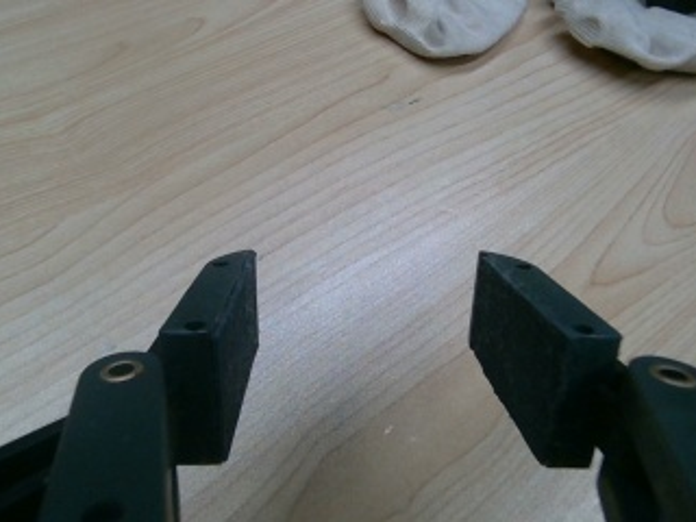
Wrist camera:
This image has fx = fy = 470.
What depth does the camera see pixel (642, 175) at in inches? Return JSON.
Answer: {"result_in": 7.8}
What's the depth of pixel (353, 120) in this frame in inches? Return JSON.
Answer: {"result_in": 8.1}
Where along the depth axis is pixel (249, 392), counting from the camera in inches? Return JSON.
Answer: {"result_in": 5.3}
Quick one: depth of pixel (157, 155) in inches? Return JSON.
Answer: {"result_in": 7.3}
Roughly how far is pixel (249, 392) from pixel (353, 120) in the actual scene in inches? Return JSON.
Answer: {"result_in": 4.9}
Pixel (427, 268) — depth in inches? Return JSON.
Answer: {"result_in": 6.5}
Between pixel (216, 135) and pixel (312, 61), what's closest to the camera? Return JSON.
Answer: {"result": "pixel (216, 135)"}
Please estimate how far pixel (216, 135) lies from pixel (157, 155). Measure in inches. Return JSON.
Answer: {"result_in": 1.0}
